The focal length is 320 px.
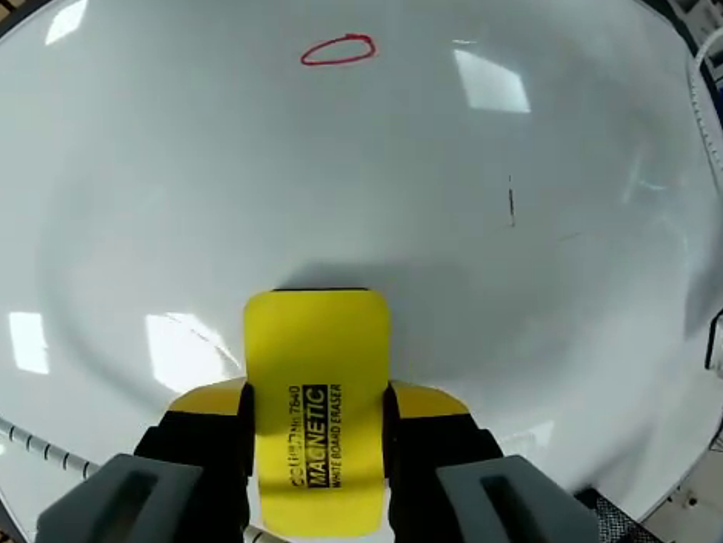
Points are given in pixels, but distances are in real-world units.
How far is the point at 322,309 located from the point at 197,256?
0.214 ft

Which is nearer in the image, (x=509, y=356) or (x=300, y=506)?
(x=300, y=506)

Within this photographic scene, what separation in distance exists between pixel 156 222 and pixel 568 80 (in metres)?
0.24

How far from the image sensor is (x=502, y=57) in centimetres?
13.9

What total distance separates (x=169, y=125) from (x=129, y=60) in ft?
0.20

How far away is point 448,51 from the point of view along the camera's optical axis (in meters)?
0.14

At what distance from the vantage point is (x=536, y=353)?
0.462ft

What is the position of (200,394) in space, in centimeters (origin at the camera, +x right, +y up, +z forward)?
(-4.5, -3.7, 8.2)

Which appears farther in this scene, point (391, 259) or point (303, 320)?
point (391, 259)

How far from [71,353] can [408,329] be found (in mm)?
173

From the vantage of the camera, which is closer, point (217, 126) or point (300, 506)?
point (300, 506)

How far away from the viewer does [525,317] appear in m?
0.14

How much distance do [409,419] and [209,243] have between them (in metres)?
0.10

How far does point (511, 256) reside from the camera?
0.455ft

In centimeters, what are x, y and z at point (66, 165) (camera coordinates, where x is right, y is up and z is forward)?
(-16.0, 5.6, 11.6)

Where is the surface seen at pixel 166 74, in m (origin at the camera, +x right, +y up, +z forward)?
(-0.098, 0.101, 0.122)

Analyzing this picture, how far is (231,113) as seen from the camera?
0.412 feet

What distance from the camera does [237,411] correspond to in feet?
0.25

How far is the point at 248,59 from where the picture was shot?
126mm

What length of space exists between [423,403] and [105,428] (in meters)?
0.16

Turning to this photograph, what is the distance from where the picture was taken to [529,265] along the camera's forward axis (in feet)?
0.46
